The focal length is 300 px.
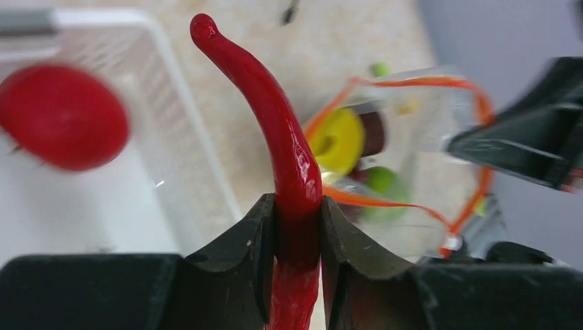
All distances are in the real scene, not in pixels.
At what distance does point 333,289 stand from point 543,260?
18.88 inches

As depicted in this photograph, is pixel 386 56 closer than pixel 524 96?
No

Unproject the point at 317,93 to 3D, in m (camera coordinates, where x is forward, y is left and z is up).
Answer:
(0.438, -0.032, 0.105)

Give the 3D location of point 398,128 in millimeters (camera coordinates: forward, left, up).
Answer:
(540, -186, 66)

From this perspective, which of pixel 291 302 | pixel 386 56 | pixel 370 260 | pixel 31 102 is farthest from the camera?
pixel 386 56

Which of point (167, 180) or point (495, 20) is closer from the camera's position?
point (167, 180)

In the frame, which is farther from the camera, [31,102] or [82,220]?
[82,220]

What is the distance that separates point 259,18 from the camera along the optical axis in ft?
1.31

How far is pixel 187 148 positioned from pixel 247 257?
20.6 centimetres

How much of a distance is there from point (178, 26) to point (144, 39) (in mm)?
106

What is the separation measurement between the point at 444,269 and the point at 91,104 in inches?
9.50

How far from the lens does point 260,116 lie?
12.0cm

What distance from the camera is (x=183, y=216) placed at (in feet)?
0.96

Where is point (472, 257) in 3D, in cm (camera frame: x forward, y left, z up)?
(57.4, -34.4, -18.0)

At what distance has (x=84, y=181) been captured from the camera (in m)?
0.25

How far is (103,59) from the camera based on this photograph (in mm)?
250

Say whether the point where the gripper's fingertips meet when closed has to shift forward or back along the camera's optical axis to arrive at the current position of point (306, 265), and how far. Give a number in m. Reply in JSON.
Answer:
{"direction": "back", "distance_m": 0.025}

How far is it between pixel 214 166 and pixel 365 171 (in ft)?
0.73

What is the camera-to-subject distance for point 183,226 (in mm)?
291

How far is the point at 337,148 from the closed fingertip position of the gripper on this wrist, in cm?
14.9

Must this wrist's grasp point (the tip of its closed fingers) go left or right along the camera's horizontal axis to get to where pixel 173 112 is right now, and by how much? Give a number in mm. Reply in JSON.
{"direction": "left", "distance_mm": 104}

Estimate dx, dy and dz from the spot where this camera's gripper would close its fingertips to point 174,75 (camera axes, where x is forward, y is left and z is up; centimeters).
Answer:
(8.2, 9.5, 8.9)

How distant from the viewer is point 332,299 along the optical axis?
0.09 m

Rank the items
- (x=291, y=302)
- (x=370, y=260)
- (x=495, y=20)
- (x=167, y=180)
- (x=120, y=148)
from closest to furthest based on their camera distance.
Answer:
(x=370, y=260) → (x=291, y=302) → (x=120, y=148) → (x=167, y=180) → (x=495, y=20)

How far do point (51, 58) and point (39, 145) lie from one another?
7.5cm

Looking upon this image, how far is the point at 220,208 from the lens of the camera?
251 mm

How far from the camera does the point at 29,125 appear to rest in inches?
7.31
